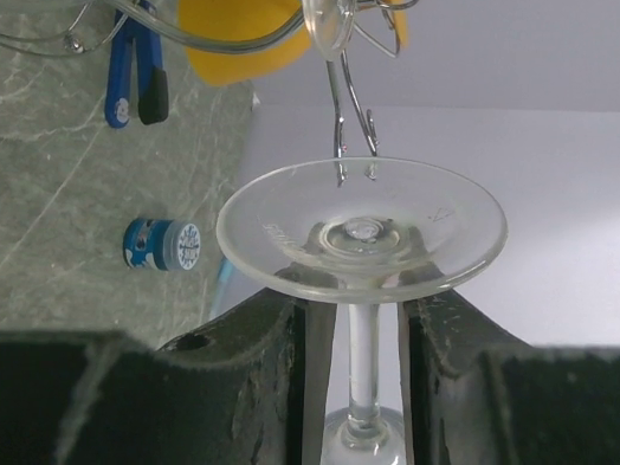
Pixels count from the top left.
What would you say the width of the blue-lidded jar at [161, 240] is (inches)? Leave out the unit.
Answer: 2.3
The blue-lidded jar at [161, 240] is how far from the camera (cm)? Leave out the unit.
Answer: 61.4
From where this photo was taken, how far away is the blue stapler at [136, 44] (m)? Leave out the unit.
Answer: 0.584
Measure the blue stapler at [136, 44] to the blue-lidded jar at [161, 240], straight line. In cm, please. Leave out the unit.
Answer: 23.2
